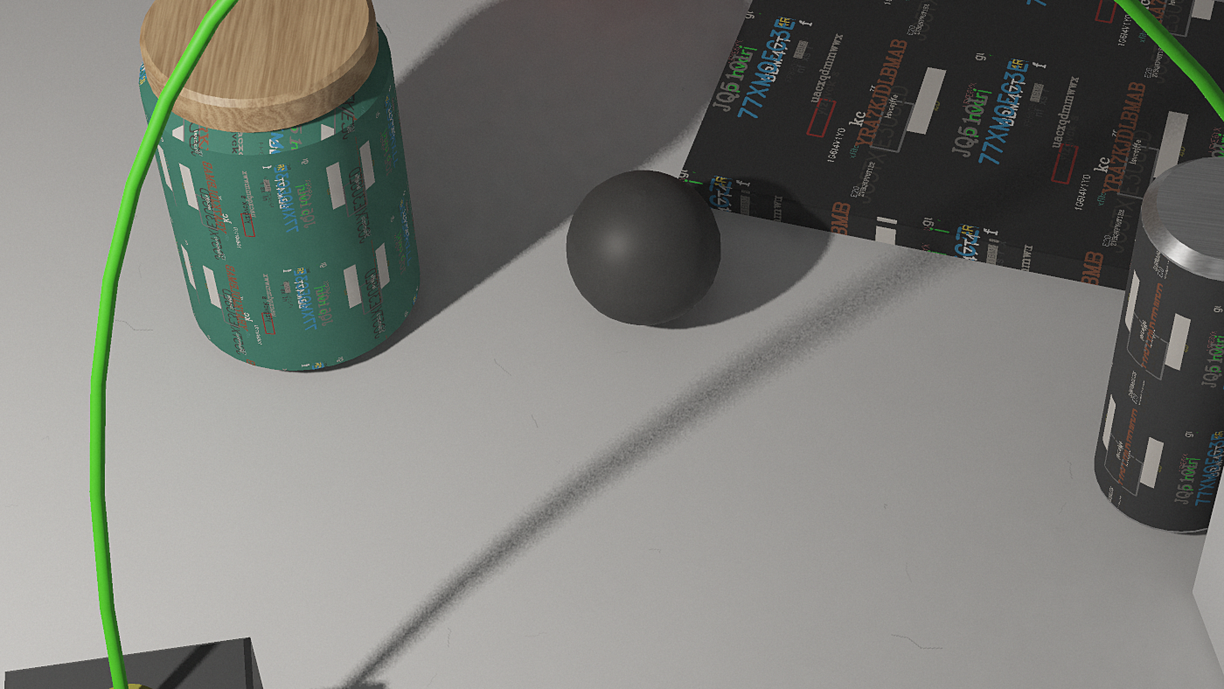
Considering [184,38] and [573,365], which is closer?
[184,38]

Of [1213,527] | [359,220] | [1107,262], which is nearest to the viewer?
[1213,527]

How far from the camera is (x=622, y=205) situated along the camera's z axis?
861mm

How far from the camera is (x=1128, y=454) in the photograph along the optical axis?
0.806m

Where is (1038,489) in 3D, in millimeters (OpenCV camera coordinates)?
(148, 50, 841)

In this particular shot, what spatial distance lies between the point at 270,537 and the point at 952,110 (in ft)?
1.045

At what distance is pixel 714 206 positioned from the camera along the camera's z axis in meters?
0.935

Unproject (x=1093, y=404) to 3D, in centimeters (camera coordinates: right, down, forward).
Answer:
(17.2, 2.1, 86.5)

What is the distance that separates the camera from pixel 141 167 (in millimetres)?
657

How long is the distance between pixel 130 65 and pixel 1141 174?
413 mm

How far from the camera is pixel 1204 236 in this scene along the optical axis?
2.408 ft

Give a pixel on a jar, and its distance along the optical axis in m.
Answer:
(285,177), 0.808 m

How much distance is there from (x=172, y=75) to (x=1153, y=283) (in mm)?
307

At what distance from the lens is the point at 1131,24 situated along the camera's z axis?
0.981 m

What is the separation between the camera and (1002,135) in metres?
0.940

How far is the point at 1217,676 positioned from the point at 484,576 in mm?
245

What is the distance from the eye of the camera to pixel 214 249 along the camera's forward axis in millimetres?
841

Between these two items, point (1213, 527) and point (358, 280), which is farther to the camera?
point (358, 280)
